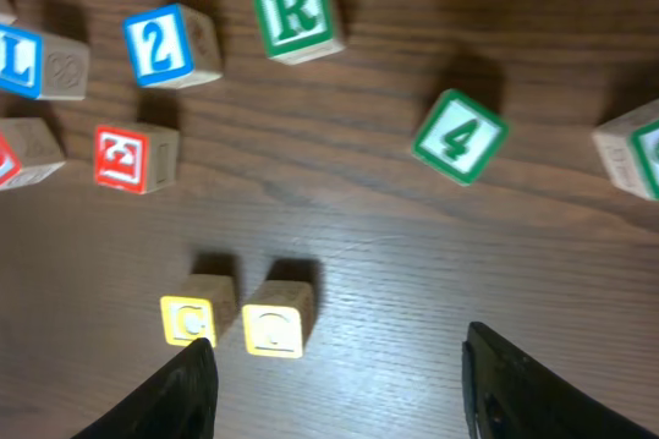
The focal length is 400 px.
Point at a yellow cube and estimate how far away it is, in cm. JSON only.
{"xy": [279, 307], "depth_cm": 20.1}
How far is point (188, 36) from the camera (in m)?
0.175
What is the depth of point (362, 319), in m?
0.227
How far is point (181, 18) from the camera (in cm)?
17.3
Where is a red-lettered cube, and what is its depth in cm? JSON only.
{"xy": [10, 151], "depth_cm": 20.9}
